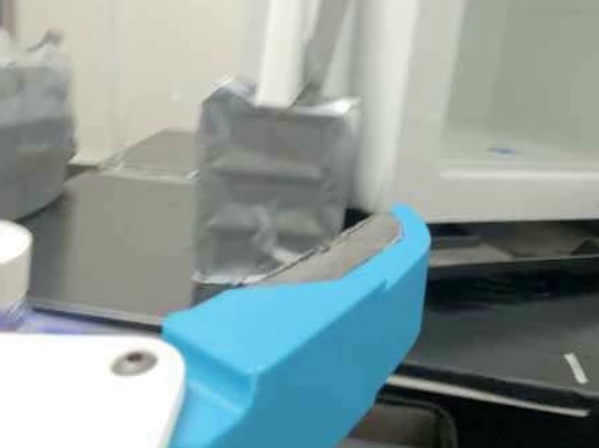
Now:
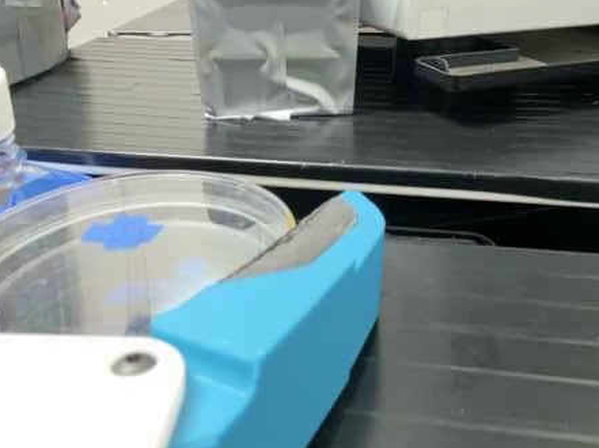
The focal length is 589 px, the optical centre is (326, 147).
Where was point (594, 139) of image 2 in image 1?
[544, 336]
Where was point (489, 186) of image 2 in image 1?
[452, 380]
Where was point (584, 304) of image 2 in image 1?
out of view
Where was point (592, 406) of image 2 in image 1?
out of view
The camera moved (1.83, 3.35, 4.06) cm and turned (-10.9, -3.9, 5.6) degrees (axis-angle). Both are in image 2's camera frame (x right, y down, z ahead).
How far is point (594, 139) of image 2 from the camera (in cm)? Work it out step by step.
Same point in image 1: (544, 336)
Lens distortion: small
Corrected for the turn = (544, 336) rotated by (10.9, 3.9, -5.6) degrees = (593, 198)
Parallax in y = 198 - 139 = 59 px
Pixels from centre = 198 - 147 = 51 px
Depth = (focal length * move down - pixels from centre * move ahead) / parallax = (589 * 3.35 - 51 * 4.06) / 59 = (1973.15 - 207.06) / 59 = 1766.09 / 59 = 29.9 cm
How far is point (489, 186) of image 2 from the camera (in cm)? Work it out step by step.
Same point in image 1: (452, 380)
Lens distortion: small
Corrected for the turn = (452, 380) rotated by (10.9, 3.9, -5.6) degrees = (503, 247)
Parallax in y = 247 - 186 = 61 px
Pixels from centre = 247 - 147 = 100 px
Depth = (focal length * move down - pixels from centre * move ahead) / parallax = (589 * 3.35 - 100 * 4.06) / 61 = (1973.15 - 406) / 61 = 1567.15 / 61 = 25.7 cm
